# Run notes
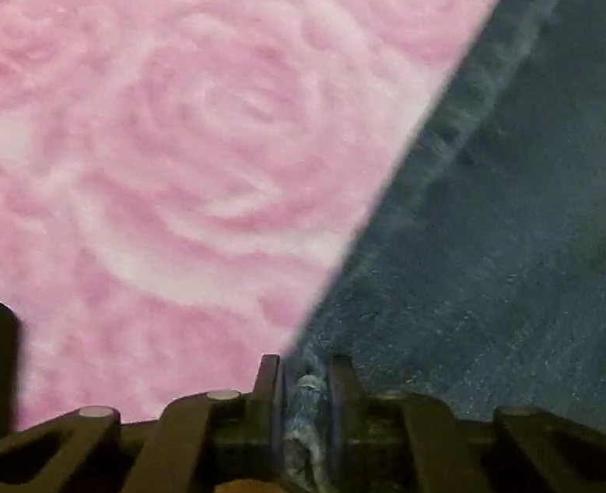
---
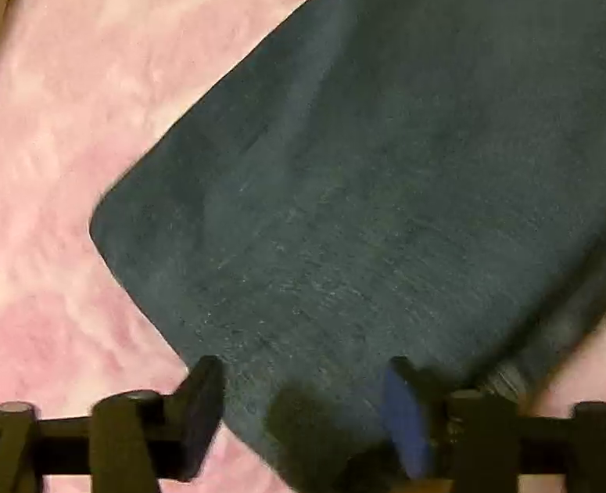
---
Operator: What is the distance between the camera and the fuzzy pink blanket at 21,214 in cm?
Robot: Estimated at 41.2 centimetres.
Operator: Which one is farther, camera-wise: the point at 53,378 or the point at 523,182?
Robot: Looks like the point at 53,378.
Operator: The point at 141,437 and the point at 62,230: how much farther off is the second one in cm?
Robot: Approximately 28.4 centimetres.
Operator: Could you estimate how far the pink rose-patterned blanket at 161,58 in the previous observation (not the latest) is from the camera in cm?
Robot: Roughly 21.7 centimetres from the viewpoint.
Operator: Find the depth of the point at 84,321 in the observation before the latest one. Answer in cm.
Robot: About 19.2 centimetres.
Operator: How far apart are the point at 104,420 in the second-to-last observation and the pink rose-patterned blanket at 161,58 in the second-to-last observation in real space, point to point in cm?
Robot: Roughly 16.3 centimetres.
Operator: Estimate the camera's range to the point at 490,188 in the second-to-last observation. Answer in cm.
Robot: Roughly 19.2 centimetres.
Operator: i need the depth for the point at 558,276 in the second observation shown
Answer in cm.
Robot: Looks like 18.2 centimetres.
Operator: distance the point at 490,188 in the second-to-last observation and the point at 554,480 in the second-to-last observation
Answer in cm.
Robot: Close to 13.6 centimetres.
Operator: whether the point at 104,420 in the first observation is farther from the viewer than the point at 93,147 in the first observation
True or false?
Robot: false
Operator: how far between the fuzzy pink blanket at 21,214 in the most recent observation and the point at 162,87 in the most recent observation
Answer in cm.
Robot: 14.7 centimetres
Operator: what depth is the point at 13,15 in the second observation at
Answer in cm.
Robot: About 70.4 centimetres from the camera.
